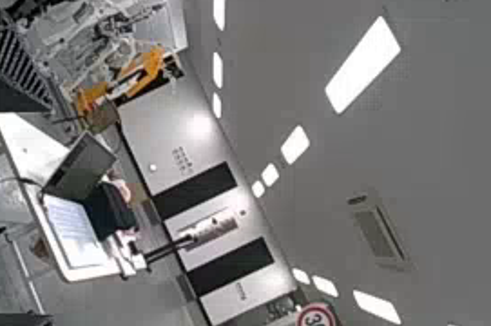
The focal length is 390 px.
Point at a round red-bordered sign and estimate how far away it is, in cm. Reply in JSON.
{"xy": [316, 323], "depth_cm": 469.5}
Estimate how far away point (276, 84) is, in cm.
519.8
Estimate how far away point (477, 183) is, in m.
2.48
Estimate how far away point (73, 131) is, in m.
5.23
